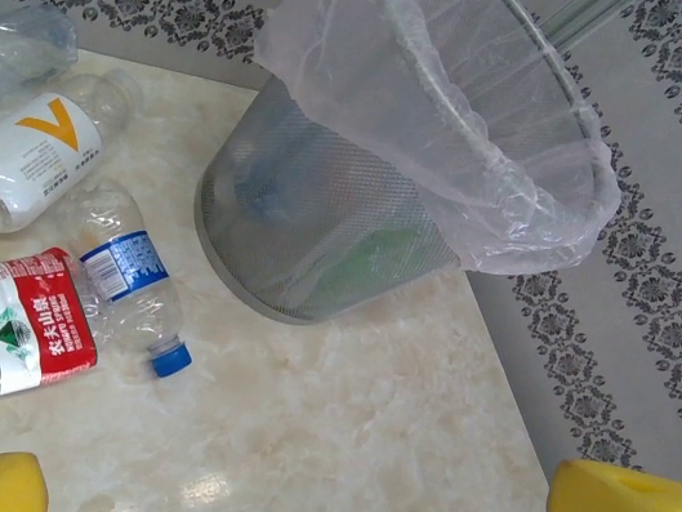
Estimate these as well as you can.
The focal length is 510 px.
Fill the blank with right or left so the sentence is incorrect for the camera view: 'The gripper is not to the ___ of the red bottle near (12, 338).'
right
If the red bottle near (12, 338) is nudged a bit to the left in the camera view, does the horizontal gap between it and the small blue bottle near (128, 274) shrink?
no
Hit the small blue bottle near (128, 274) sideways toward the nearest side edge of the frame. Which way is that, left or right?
left
